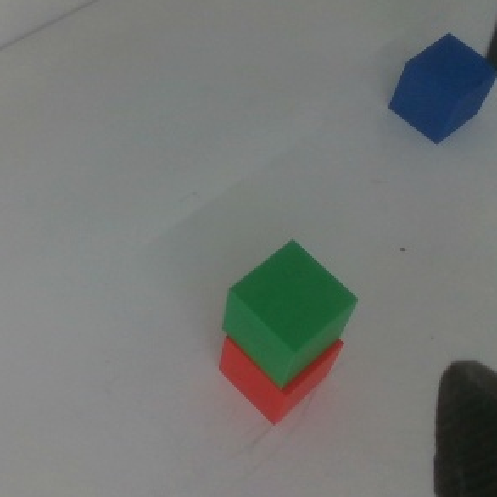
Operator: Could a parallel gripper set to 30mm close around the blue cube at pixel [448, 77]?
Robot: No.
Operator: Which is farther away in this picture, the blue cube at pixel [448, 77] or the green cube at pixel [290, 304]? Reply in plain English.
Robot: It would be the blue cube.
